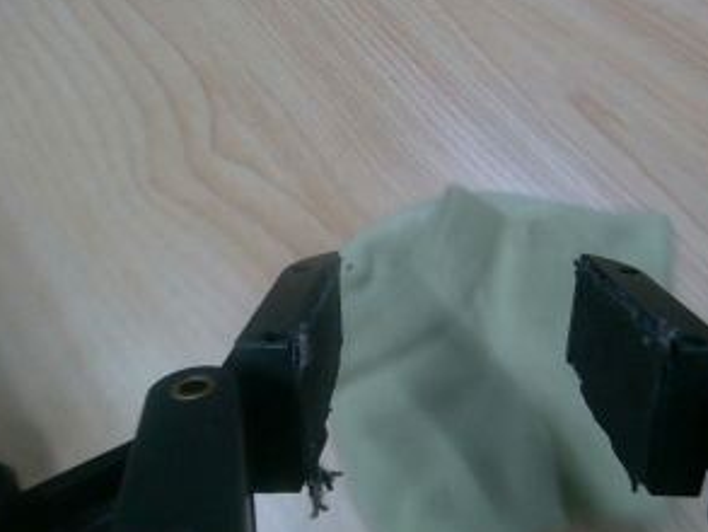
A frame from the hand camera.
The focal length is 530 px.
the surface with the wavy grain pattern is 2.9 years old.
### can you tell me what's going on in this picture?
two worn black gripper fingers are open over a pale green cloth lying on a light wood-grain surface.

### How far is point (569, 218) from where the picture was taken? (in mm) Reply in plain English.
Point (569, 218) has a depth from the camera of 155 millimetres.

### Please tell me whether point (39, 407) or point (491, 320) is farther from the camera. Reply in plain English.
Between point (39, 407) and point (491, 320), the greater distance from the camera belongs to point (39, 407).

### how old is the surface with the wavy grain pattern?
it's 2.9 years old.

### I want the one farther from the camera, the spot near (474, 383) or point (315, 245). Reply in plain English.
Checking the spot near (474, 383) against point (315, 245), the farther from the camera turns out to be point (315, 245).

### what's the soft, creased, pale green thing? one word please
cloth

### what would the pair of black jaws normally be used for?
they're used for gripping and picking things up.

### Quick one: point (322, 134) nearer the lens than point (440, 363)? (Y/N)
N

